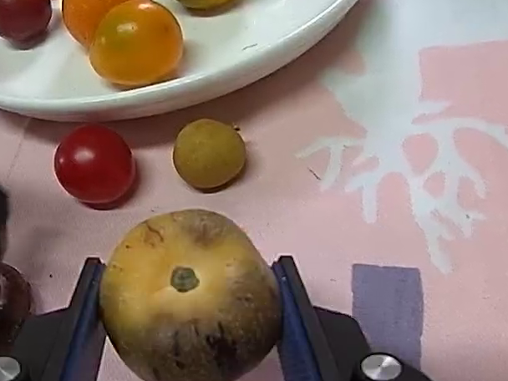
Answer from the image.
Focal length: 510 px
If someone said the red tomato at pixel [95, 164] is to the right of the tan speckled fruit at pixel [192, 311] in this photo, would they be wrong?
yes
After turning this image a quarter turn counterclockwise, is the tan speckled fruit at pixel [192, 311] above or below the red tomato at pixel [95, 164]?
above
